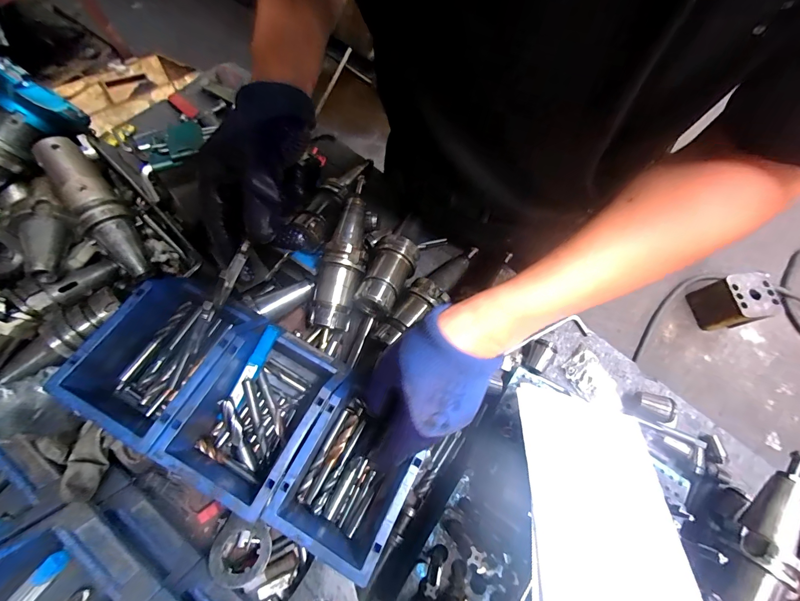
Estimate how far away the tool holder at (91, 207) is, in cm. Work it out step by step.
Opposite edges: (46, 137), (144, 275)
True size ≈ 19.7 cm
Size in the image = sqrt((144 - 46)^2 + (275 - 137)^2) = 169 px
Focal length ≈ 350 px
Distance = focal length * true size / size in the image = 350 * 19.7 / 169 = 40.8 cm
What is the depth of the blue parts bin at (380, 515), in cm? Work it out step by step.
Opposite edges: (350, 376), (266, 523)
True size ≈ 16.7 cm
Size in the image = sqrt((350 - 266)^2 + (523 - 376)^2) = 169 px
Distance = focal length * true size / size in the image = 350 * 16.7 / 169 = 34.6 cm
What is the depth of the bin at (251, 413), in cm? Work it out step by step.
Opposite edges: (296, 337), (200, 492)
True size ≈ 17.8 cm
Size in the image = sqrt((296 - 200)^2 + (492 - 337)^2) = 182 px
Distance = focal length * true size / size in the image = 350 * 17.8 / 182 = 34.2 cm
